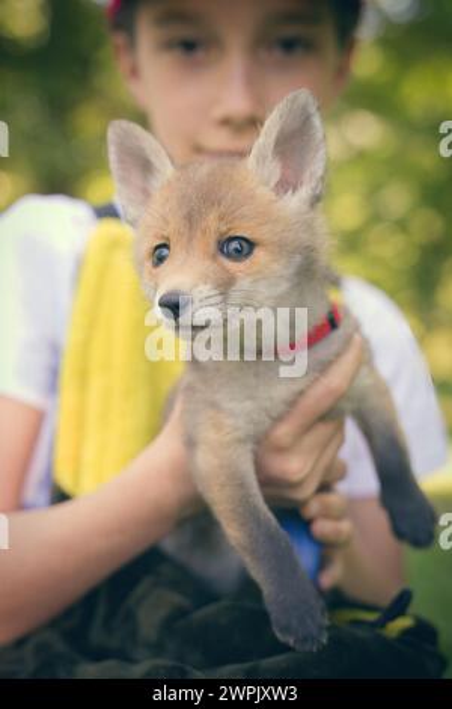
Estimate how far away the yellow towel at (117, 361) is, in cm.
79.4
